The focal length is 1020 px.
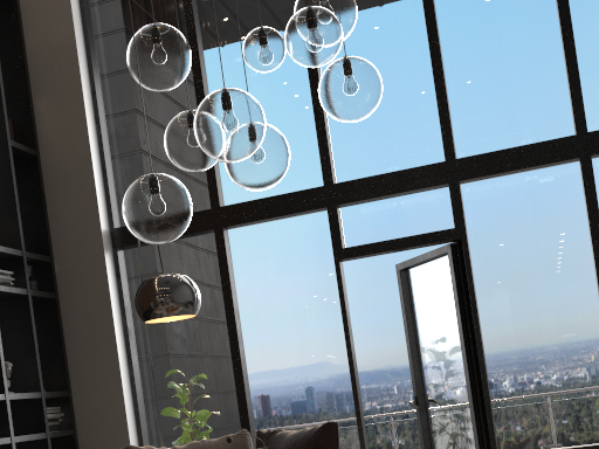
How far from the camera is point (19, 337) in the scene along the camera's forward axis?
23.6 feet

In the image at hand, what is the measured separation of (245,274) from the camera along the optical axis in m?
7.64

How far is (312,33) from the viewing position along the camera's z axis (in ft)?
10.9

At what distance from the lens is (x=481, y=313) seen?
7209 millimetres

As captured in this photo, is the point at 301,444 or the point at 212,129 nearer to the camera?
the point at 212,129

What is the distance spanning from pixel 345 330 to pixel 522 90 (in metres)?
2.01

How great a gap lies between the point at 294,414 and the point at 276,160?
13.5ft

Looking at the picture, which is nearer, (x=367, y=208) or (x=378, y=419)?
(x=367, y=208)

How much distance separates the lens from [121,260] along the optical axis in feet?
25.7

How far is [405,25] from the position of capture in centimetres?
761

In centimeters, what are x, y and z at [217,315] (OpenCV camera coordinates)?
(-61, 67, 764)

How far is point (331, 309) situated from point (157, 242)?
4.12 meters

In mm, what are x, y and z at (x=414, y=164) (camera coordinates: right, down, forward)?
(801, -405, 7458)

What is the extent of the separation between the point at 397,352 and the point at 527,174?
1793 centimetres

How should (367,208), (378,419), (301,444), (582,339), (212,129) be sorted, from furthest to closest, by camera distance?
(378,419)
(367,208)
(582,339)
(301,444)
(212,129)

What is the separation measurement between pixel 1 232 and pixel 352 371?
271 cm

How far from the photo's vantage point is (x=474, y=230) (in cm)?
730

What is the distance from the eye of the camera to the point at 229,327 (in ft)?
24.6

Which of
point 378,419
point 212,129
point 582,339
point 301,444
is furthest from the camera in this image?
point 378,419

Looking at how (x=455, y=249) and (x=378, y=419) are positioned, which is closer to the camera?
(x=455, y=249)

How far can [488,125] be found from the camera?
291 inches

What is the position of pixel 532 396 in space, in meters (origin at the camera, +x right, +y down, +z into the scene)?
(1.59, 1.18, 7.05)

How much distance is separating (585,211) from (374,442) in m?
5.43
